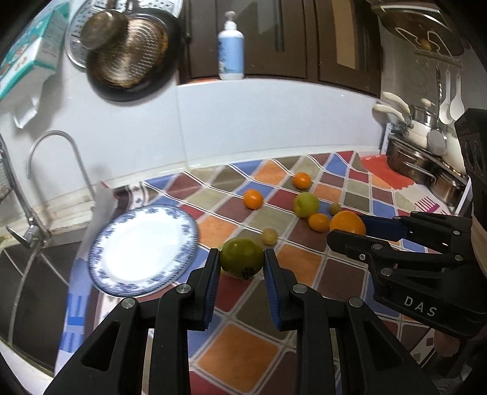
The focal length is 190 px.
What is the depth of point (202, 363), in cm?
15.0
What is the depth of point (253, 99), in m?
0.40
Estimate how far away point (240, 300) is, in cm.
22.1
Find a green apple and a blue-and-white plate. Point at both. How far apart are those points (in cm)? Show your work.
Green apple: at (306, 203), depth ≈ 32.0 cm
Blue-and-white plate: at (148, 246), depth ≈ 29.5 cm
Offset across the image ≈ 29.1 cm
Depth offset = 32.0 − 29.5 = 2.5 cm
Straight-line distance = √(offset across the image² + depth offset²) = √(29.1² + 2.5²) = 29.2 cm
